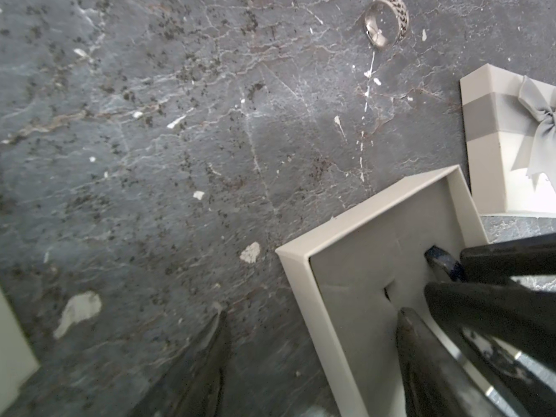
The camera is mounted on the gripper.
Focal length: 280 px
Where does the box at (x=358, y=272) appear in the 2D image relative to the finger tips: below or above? above
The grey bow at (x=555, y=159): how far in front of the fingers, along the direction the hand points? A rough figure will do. 3 in
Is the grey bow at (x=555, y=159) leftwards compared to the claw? no
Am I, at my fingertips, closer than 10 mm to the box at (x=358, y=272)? no
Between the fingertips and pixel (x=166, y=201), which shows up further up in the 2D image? pixel (x=166, y=201)
